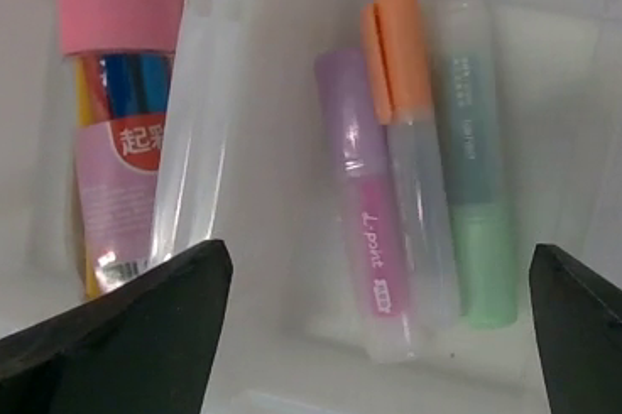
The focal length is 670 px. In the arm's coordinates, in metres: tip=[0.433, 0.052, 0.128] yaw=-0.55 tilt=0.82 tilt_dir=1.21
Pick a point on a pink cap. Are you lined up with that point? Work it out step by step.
Pink cap: pixel (114, 9)
Spot straight below the gripper: (440, 209)
Gap right in the picture ≈ -0.111 m
Gap up in the picture ≈ 0.072 m
Picture right, in the arm's axes = (cos(yaw), sin(yaw)) = (cos(-0.55), sin(-0.55)) = (0.853, -0.523)
Picture up, in the arm's axes = (-sin(yaw), cos(yaw)) = (0.523, 0.853)
Move = gap right × picture right + gap up × picture up = -0.111 × (0.853, -0.523) + 0.072 × (0.523, 0.853) = (-0.057, 0.119) m
Goal = tip + move = (0.433, 0.052) + (-0.057, 0.119) = (0.376, 0.171) m
Distance to move = √((-0.057)² + 0.119²) = 0.132 m
Lined up (within 0.02 m)? 0.132 ≥ 0.02, so no
